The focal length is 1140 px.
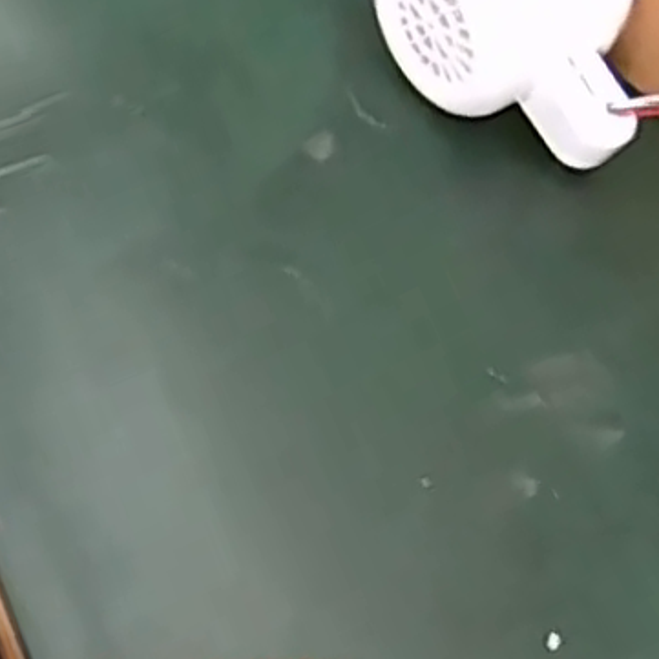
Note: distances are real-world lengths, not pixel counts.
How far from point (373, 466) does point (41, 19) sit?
0.177m

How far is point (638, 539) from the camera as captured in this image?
28.6cm

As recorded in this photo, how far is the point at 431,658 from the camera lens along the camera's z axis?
26.9cm

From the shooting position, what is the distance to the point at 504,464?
0.964ft

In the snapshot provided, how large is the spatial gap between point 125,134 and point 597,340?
14.6 centimetres

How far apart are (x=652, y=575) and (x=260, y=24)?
19.9 cm

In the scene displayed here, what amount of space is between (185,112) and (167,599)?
0.485 feet

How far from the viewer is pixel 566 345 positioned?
309mm

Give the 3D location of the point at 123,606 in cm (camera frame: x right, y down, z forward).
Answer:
(-4.7, 6.2, 25.9)

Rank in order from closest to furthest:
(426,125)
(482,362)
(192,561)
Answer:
1. (192,561)
2. (482,362)
3. (426,125)

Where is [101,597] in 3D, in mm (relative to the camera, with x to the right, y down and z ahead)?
(-51, 60, 258)

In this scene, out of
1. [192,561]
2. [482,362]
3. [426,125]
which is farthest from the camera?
[426,125]

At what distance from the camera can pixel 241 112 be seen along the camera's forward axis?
0.340m

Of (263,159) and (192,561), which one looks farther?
(263,159)

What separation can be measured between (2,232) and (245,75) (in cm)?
9.2

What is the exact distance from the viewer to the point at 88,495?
0.894ft

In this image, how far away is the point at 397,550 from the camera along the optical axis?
280 mm

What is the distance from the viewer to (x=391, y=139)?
33.6 centimetres

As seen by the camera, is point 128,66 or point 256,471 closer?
point 256,471

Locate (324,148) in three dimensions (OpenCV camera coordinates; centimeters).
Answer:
(-0.2, -5.4, 33.5)

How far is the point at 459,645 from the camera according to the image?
0.271 meters

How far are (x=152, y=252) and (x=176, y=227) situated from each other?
11 mm
